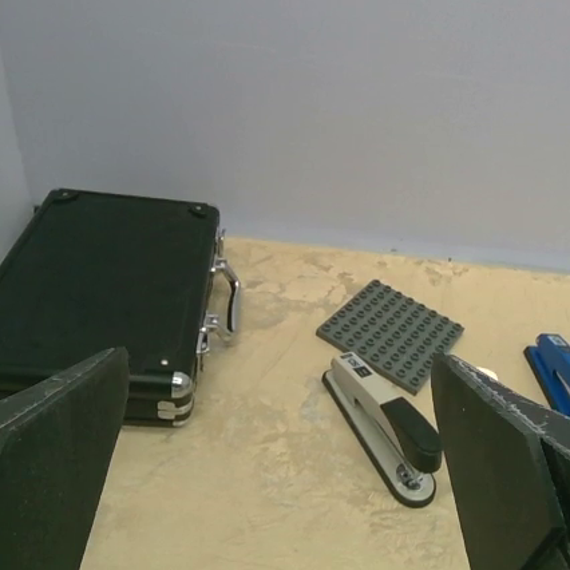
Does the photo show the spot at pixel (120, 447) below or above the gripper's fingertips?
Below.
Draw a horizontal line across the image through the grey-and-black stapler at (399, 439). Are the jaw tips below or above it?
Above.
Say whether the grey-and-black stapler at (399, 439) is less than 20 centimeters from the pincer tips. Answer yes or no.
No.
